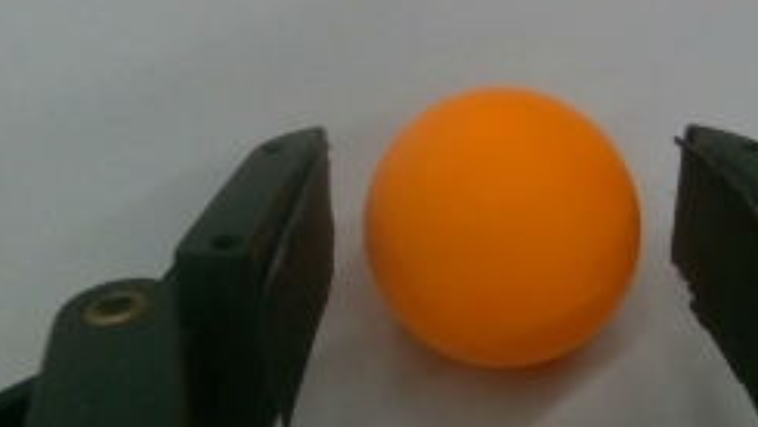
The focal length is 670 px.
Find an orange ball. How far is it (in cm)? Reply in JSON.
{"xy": [499, 199], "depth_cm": 8.4}
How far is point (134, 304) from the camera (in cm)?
6.3
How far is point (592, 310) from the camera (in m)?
0.090
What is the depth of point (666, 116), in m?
0.136
